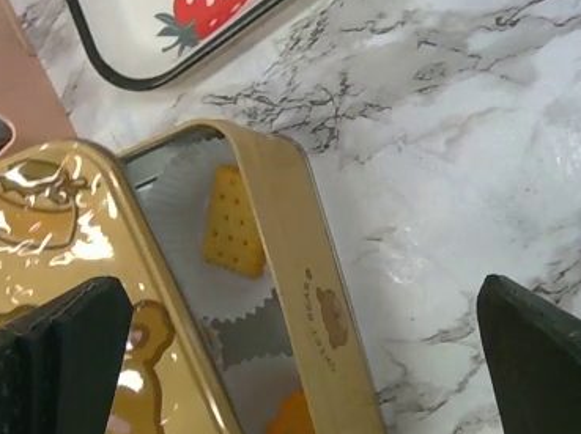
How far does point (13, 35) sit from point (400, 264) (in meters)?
0.263

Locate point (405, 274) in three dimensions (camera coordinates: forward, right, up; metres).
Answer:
(0.266, 0.050, -0.025)

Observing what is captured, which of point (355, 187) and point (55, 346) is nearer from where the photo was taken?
point (55, 346)

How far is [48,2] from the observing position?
36.5cm

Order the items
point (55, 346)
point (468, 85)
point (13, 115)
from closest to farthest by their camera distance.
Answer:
point (55, 346), point (468, 85), point (13, 115)

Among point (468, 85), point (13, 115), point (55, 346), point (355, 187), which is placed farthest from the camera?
point (13, 115)

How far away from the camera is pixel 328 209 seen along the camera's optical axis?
28.2 cm

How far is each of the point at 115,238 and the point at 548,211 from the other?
163 millimetres

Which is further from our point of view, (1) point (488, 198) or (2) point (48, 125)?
(2) point (48, 125)

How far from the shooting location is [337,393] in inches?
9.44

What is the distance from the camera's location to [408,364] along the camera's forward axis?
0.265 meters

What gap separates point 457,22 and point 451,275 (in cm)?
10.6

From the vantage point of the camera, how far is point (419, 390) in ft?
0.862

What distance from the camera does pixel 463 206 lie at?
25.4cm

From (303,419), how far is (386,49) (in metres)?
0.165

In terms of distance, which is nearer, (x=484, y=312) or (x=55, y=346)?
(x=55, y=346)

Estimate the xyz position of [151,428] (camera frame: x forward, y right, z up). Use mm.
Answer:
(191, -42, -65)

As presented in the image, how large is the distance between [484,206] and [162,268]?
13.5 centimetres

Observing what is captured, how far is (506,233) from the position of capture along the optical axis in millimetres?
246

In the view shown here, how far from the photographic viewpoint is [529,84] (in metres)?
0.242

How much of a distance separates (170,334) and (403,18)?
0.552 ft

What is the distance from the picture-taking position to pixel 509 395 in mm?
121

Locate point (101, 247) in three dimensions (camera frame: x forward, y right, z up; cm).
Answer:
(18.9, -5.7, -0.9)
